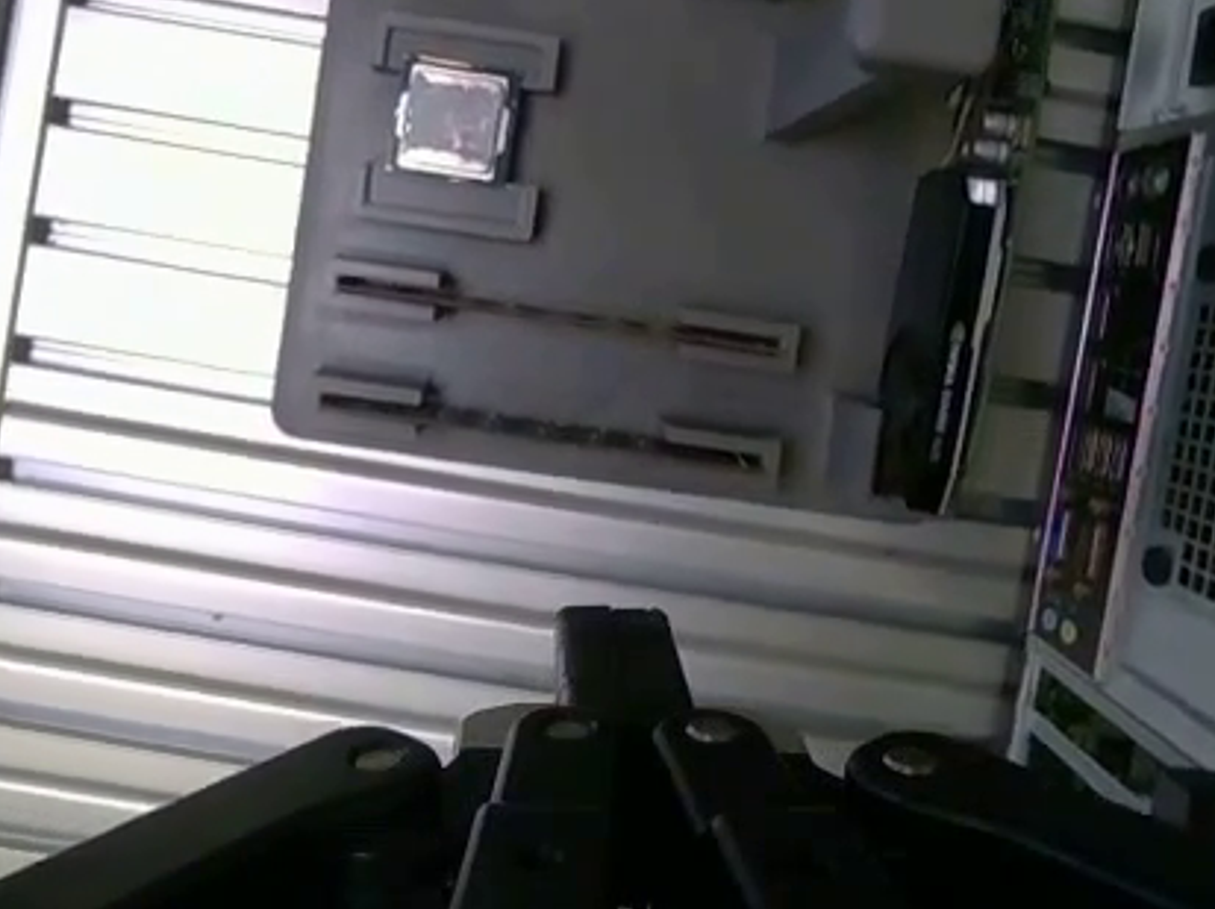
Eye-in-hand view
The estimated width of the square silver processor at (454, 110) is 36 millimetres.
The grey moulded tray at (642, 301) sits 370 millimetres from the camera.
The distance between the lens and the square silver processor at (454, 110) is 358 millimetres.
The direct distance between the square silver processor at (454, 110) and the grey moulded tray at (642, 301) works out to 84 millimetres.
